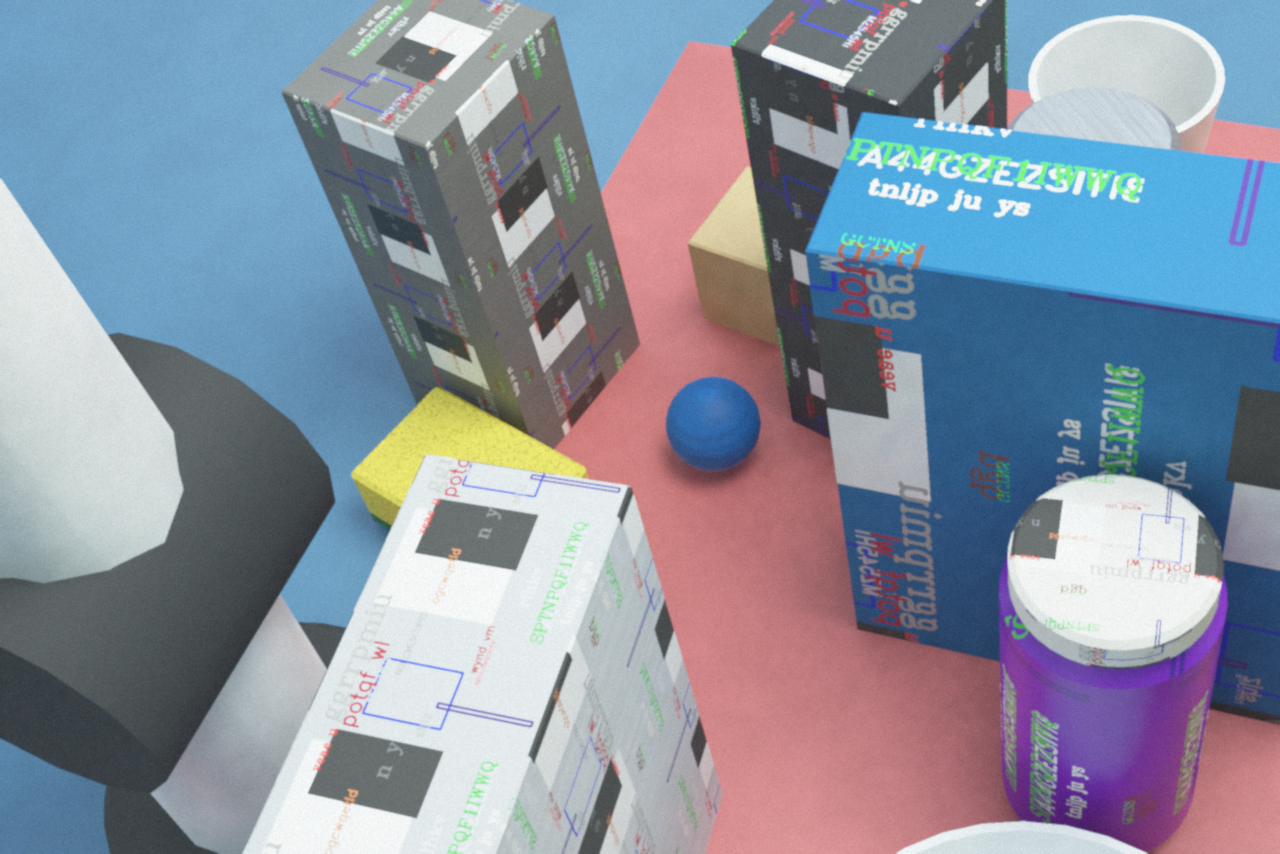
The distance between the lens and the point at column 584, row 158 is 691 mm.
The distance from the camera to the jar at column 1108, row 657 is 496 mm.
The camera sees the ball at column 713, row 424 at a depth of 706 mm.
